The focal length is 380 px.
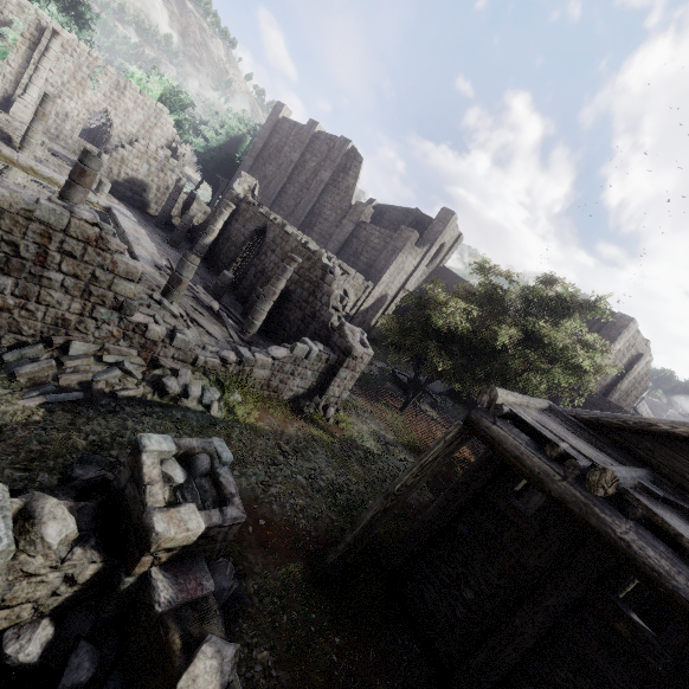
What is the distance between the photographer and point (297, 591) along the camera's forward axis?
291 inches

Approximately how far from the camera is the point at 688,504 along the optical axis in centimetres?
616

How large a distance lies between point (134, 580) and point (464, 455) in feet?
67.0

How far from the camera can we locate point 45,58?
25930 mm

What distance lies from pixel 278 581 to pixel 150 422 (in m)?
4.72

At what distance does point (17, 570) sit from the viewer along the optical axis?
3704mm

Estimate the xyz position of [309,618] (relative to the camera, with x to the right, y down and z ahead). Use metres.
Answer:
(-0.65, 5.08, 6.97)

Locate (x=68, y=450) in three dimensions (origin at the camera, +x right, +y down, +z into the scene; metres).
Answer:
(-5.22, 2.00, 7.13)

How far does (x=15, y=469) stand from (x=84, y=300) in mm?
3960

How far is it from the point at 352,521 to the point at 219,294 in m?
11.7

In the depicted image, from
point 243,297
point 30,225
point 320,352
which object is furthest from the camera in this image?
point 243,297

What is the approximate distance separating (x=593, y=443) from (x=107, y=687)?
8.64 metres

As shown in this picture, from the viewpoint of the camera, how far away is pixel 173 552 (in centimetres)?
464

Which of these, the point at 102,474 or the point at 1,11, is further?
the point at 1,11

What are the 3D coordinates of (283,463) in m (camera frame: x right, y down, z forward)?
(-1.75, 3.41, 10.83)

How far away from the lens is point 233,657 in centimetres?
430

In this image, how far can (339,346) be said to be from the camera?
49.5ft

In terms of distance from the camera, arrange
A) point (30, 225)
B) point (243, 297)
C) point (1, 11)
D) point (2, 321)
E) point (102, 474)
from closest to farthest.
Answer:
point (102, 474), point (30, 225), point (2, 321), point (243, 297), point (1, 11)

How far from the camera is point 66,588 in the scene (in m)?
4.29

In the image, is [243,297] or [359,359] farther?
[243,297]

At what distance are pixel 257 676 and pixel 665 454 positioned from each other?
25.9ft

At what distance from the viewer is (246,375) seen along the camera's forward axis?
12629 mm

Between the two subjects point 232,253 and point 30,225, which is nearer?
point 30,225
